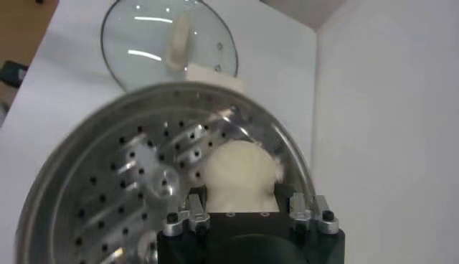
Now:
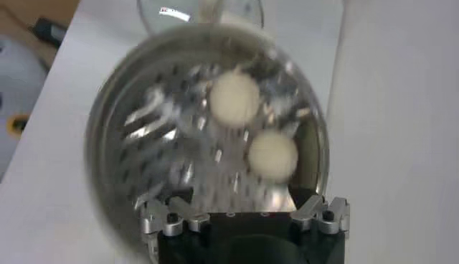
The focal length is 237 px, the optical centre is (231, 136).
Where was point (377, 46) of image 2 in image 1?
[354, 74]
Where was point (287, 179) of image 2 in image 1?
hidden
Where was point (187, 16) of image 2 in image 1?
[158, 59]
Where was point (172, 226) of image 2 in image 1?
on the gripper
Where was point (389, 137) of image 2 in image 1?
[379, 169]
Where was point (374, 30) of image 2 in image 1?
[349, 58]
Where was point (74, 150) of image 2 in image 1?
hidden
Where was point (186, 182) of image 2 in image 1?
hidden
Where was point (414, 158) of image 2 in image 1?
[408, 192]
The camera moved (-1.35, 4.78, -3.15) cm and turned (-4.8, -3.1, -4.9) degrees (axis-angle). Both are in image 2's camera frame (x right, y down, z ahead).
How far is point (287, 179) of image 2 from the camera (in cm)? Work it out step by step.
Match in image 1: hidden, so can't triangulate
Estimated depth ~ 35.6 cm
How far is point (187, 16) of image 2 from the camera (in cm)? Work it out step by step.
Match in image 1: (158, 59)
Lens distortion: small
Corrected for the turn = (158, 59) rotated by (4.8, 3.1, 4.9) degrees = (177, 32)
Disparity in y = 32 - 16 = 16 px
Pixels from centre = 32 - 136 = -104 px
Depth = (focal length * move down - pixels from centre * move ahead) / disparity = (237 * 4.78 - (-104) * (-3.15)) / 16 = (1132.86 - 327.6) / 16 = 805.26 / 16 = 50.3 cm
